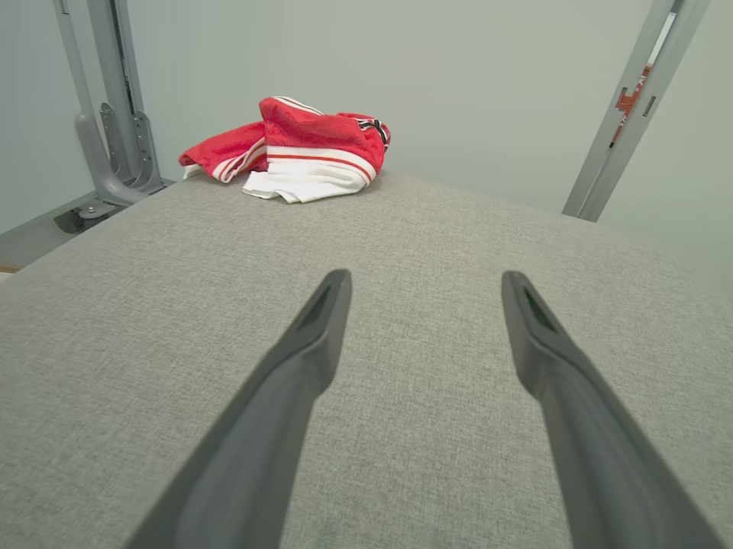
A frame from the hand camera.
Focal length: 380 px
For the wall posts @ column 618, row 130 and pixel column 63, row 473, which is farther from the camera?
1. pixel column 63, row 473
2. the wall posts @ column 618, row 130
2
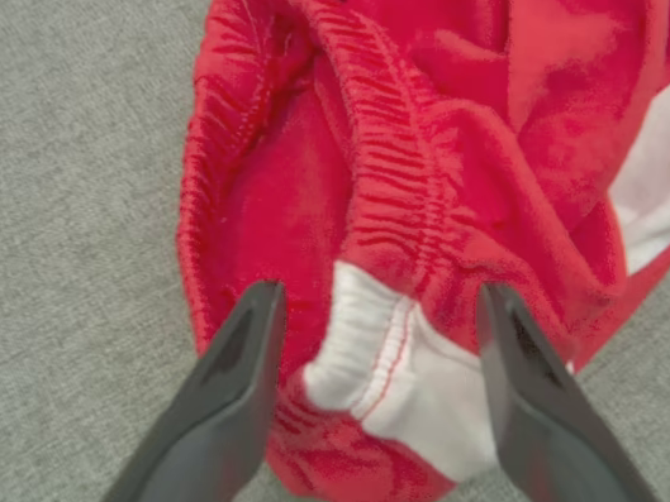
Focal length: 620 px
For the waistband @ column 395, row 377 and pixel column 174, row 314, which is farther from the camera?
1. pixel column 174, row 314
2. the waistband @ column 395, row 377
1
